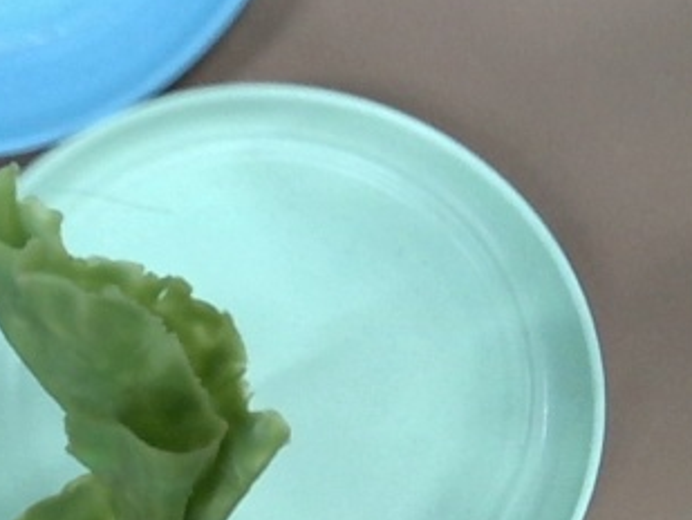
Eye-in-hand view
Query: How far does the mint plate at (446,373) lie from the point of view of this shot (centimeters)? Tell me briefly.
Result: Measured from the camera, the mint plate at (446,373) is 27.3 centimeters away.
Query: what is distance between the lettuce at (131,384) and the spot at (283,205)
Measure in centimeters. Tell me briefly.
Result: The distance from the lettuce at (131,384) to the spot at (283,205) is 12.6 centimeters.
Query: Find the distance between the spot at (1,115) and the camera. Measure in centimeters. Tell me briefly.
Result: The estimated depth of the spot at (1,115) from the camera is 24.4 centimeters.
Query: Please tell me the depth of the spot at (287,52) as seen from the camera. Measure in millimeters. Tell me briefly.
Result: Looking through the camera, the spot at (287,52) is about 264 millimeters away.
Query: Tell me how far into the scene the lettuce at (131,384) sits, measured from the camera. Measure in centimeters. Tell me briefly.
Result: The estimated depth of the lettuce at (131,384) from the camera is 13.4 centimeters.
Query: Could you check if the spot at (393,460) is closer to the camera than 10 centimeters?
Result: no
